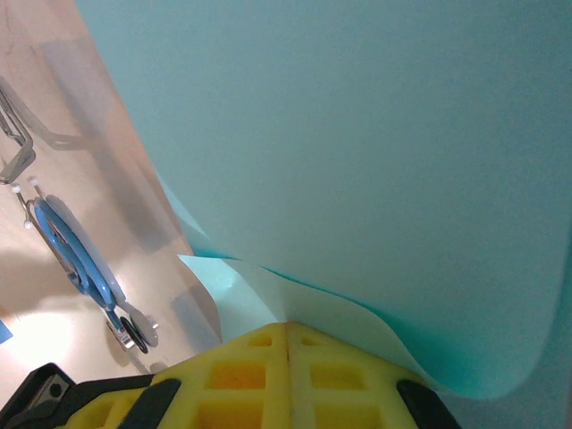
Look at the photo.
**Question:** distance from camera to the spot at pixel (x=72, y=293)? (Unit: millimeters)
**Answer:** About 642 mm from the camera.

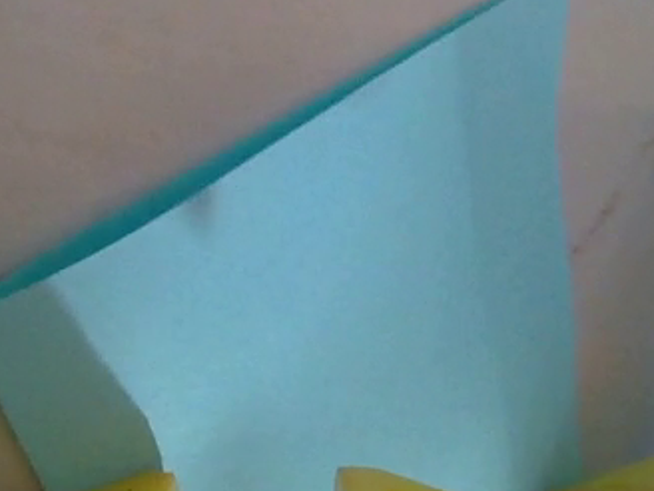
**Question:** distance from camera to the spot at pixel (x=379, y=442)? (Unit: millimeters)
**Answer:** About 119 mm from the camera.

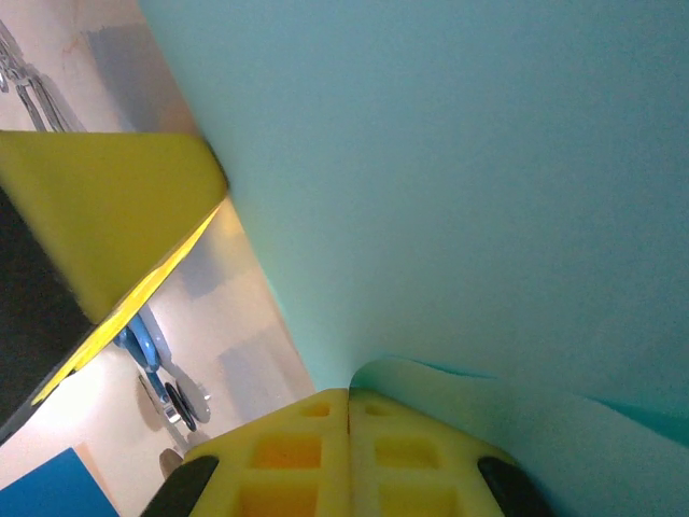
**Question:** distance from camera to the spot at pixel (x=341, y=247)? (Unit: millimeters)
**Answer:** About 74 mm from the camera.

